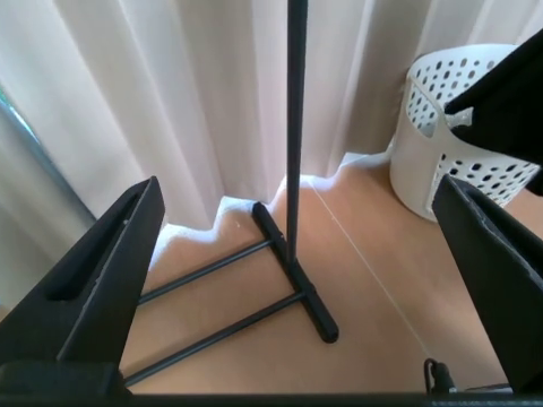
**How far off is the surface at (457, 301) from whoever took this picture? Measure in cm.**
Approximately 89.8 centimeters.

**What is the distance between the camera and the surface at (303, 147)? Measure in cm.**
I'd estimate 100.9 centimeters.

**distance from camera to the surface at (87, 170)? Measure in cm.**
That's 67.5 centimeters.

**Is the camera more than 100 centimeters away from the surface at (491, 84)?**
No

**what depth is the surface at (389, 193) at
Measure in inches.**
Depth: 43.2 inches.

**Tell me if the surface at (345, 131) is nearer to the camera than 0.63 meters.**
No

